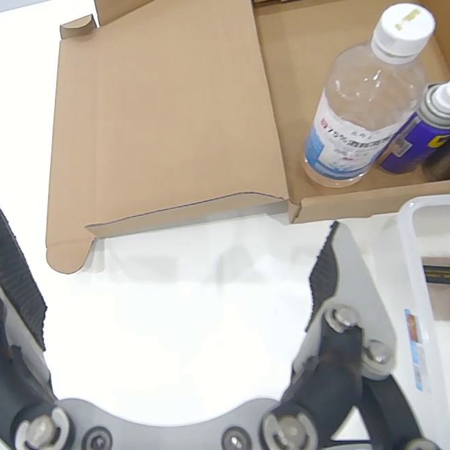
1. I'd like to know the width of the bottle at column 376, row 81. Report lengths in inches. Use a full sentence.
The width across the bottle at column 376, row 81 works out to 2.5in.
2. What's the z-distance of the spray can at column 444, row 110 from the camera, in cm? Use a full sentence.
The estimated depth of the spray can at column 444, row 110 from the camera is 24.4cm.
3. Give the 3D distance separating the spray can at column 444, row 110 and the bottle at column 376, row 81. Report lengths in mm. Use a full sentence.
Measured point to point, the spray can at column 444, row 110 and the bottle at column 376, row 81 are 82mm apart.
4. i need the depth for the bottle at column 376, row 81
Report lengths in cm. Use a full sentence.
From where the picture was taken, the bottle at column 376, row 81 is about 21.2cm away.
